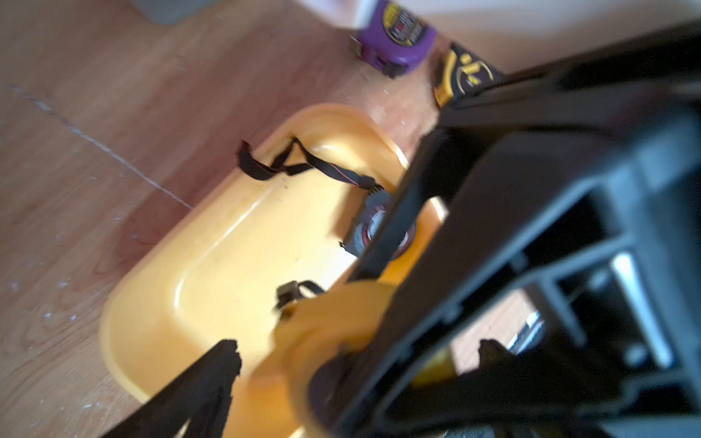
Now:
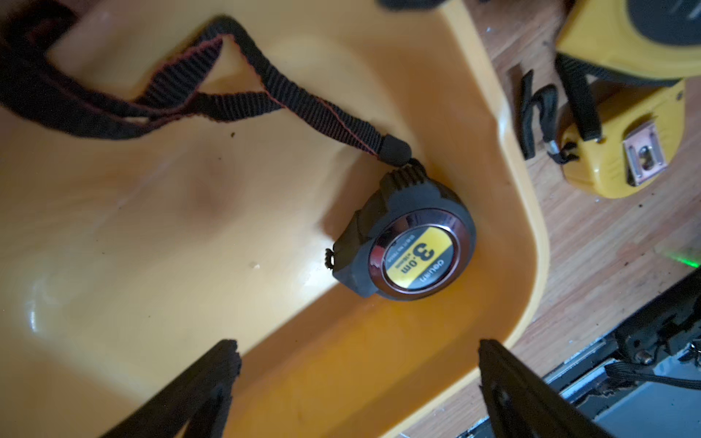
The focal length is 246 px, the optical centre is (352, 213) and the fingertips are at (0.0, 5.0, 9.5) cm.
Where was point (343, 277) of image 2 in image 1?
[350, 248]
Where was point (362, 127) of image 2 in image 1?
[349, 173]
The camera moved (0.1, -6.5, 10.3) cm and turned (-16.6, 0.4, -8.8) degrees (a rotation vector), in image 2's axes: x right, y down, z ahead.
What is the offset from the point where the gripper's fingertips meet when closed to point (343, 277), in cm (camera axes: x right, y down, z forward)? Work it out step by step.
In image 1: (350, 248)
Lens distortion: small
Corrected for the turn = (350, 248) rotated by (16.6, -0.4, 8.8) degrees = (348, 176)
Parallax in y = 176 - 277 = -101 px
Pixels from centre = 176 - 213 = -37 px
Depth = (focal length * move down - pixels from centre * move ahead) / parallax = (246 * (-6.5) - (-37) * 10.3) / (-101) = (-1599 - (-381.1)) / (-101) = -1217.9 / (-101) = 12.1 cm
Right of the camera ≈ -0.4 cm
Down from the camera ≈ 3.0 cm
From the fingertips = (right, down, depth) - fingertips = (-0.4, 3.0, 12.1) - (0.0, 5.0, 9.5) = (-0.4, -2.0, 2.6) cm
Between the fingers? no
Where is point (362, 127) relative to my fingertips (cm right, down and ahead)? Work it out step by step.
In image 1: (349, 173)
Lens distortion: small
Corrected for the turn = (349, 173) rotated by (16.6, -0.4, 8.8) degrees = (360, 94)
Parallax in y = 94 - 127 = -33 px
Pixels from centre = 94 - 213 = -119 px
Depth = (focal length * move down - pixels from centre * move ahead) / parallax = (246 * (-6.5) - (-119) * 10.3) / (-33) = (-1599 - (-1225.7)) / (-33) = -373.3 / (-33) = 11.3 cm
Right of the camera ≈ 0.5 cm
Down from the camera ≈ -3.7 cm
From the fingertips = (right, down, depth) - fingertips = (0.5, -3.7, 11.3) - (0.0, 5.0, 9.5) = (0.5, -8.7, 1.8) cm
Between the fingers? no
